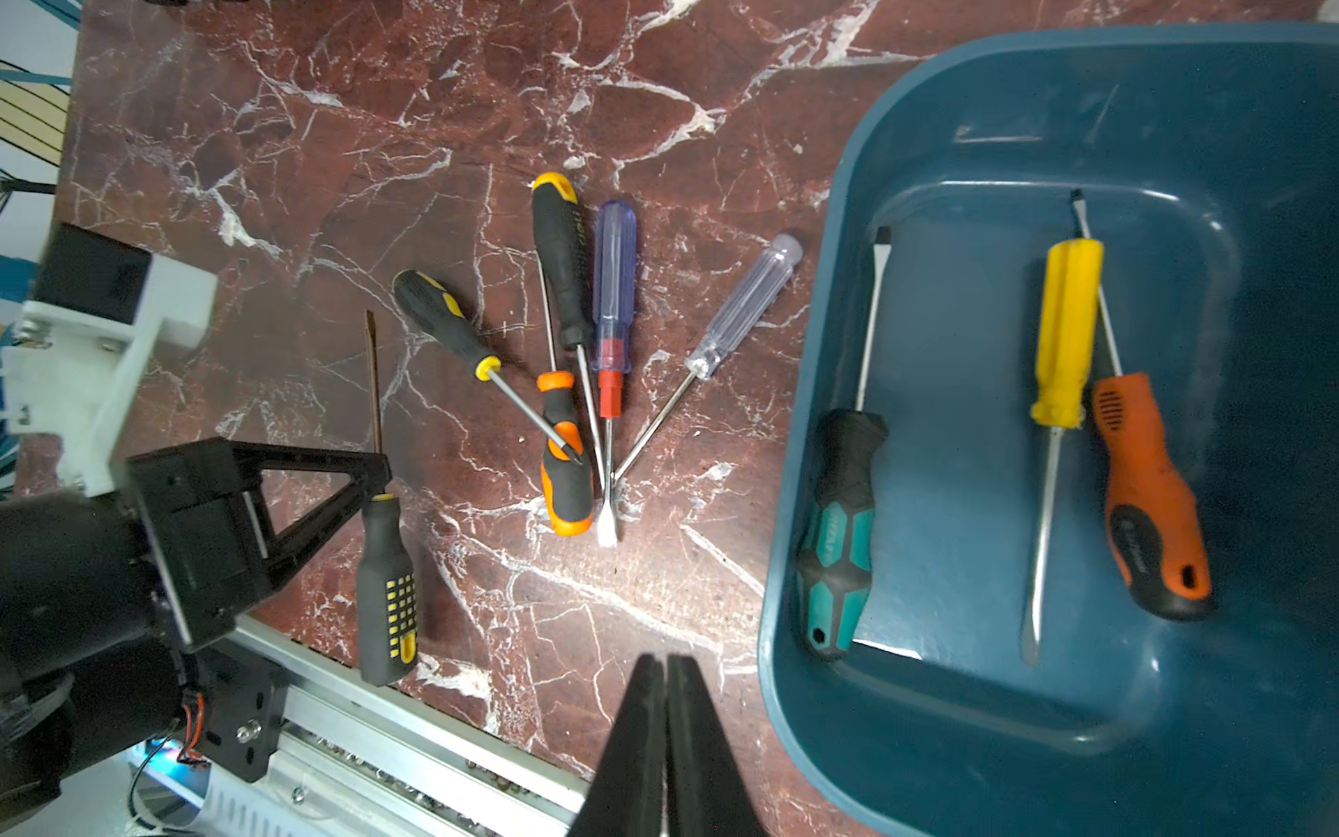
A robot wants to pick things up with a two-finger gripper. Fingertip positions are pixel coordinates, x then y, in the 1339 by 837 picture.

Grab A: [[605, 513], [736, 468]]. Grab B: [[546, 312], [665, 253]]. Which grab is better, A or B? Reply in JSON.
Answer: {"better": "B", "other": "finger_hits_object"}

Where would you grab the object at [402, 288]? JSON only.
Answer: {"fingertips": [[524, 280], [668, 285]]}

